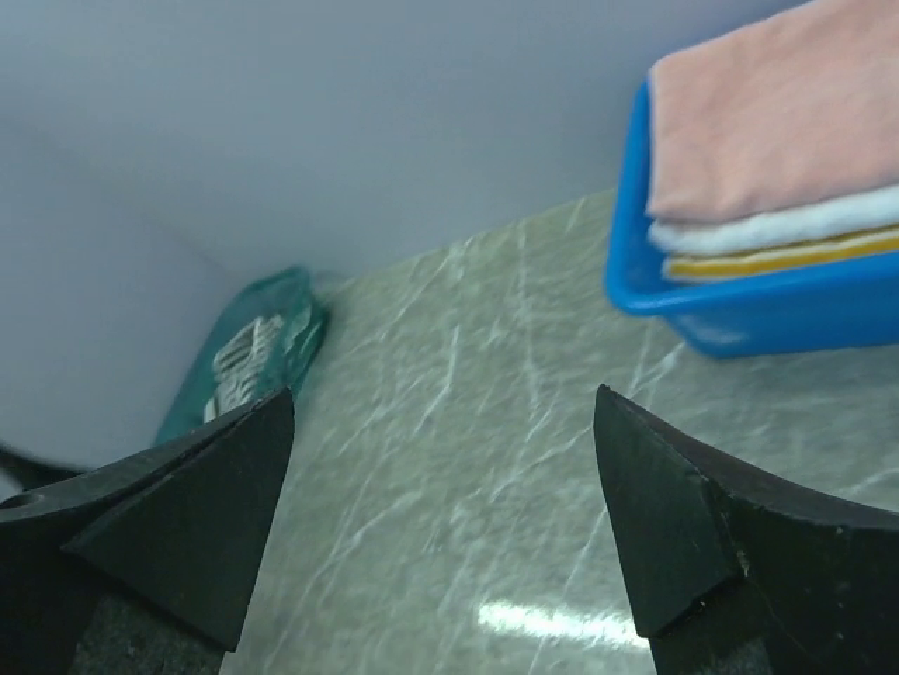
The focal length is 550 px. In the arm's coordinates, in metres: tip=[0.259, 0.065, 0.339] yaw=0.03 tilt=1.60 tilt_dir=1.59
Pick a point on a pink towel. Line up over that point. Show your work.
Pink towel: at (776, 116)
Going straight down, the gripper lands at: (759, 646)
Gap right in the picture ~ 0.157 m
Gap up in the picture ~ 0.351 m
Picture right, in the arm's axes = (cos(yaw), sin(yaw)) = (cos(0.03), sin(0.03)) = (1.000, 0.030)
Picture up, in the arm's axes = (-sin(yaw), cos(yaw)) = (-0.030, 1.000)
Move = gap right * picture right + gap up * picture up = 0.157 * (1.000, 0.030) + 0.351 * (-0.030, 1.000) = (0.146, 0.356) m
Target = tip + move = (0.259, 0.065) + (0.146, 0.356) = (0.405, 0.421) m
Distance to move = sqrt(0.146**2 + 0.356**2) = 0.385 m
Lined up before moving (within 0.02 m)? 0.385 >= 0.02, so no
